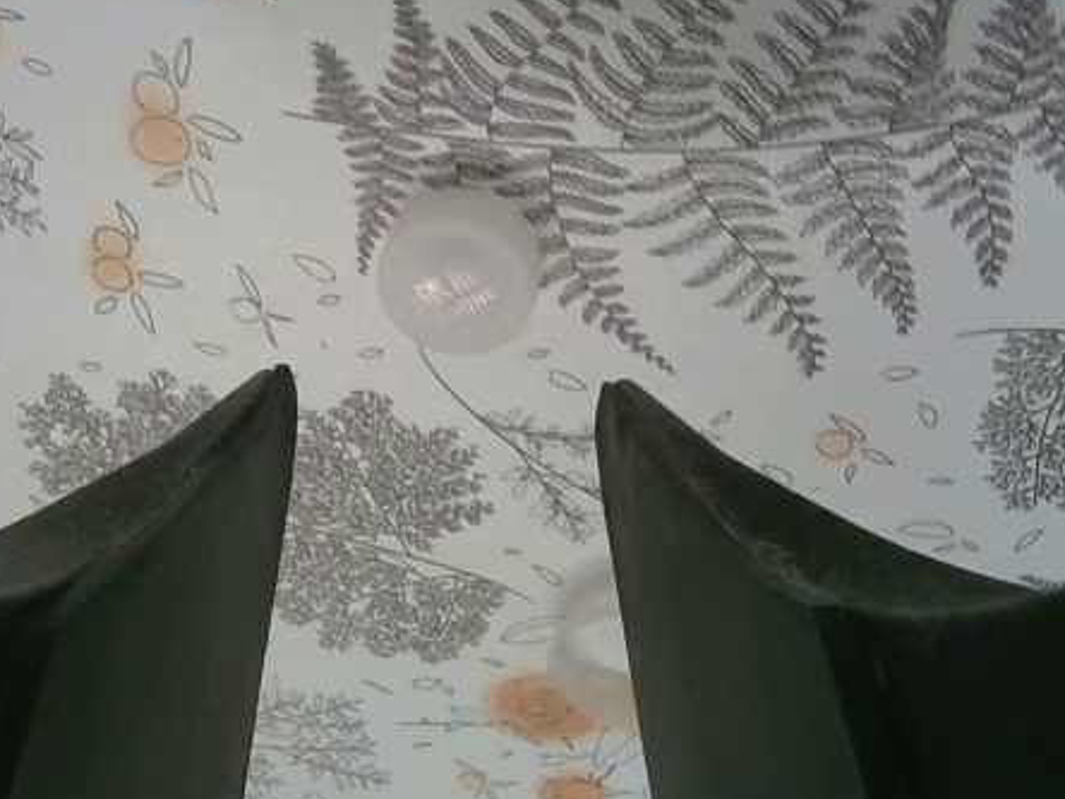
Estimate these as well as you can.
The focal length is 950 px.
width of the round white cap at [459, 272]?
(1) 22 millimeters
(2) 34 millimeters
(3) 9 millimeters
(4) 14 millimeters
2
